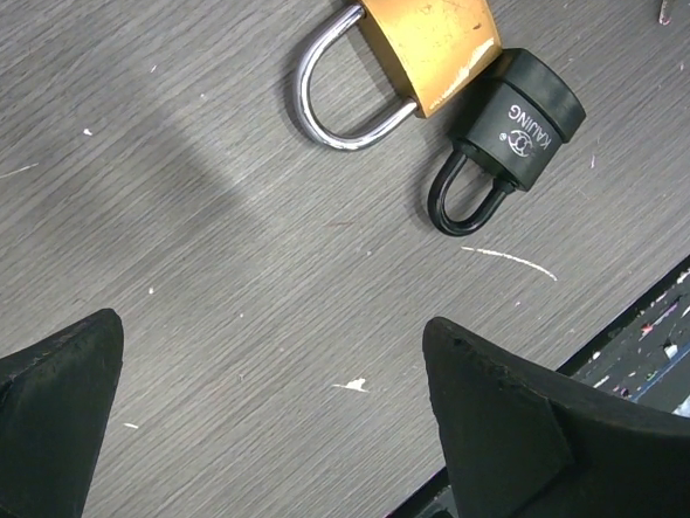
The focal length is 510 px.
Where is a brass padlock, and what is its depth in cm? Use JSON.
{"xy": [425, 18], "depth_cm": 21.7}
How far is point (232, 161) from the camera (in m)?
0.225
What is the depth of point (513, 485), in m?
0.092
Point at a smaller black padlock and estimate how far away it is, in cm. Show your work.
Pixel: (521, 117)
Edge pixels: (432, 219), (552, 73)
Apparent size = √((552 − 432)² + (219 − 73)²) = 189 px
Actual size ≈ 8.6 cm
Depth = focal length × actual size / apparent size = 510 × 8.6 / 189 = 23.2 cm
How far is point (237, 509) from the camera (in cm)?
28.1
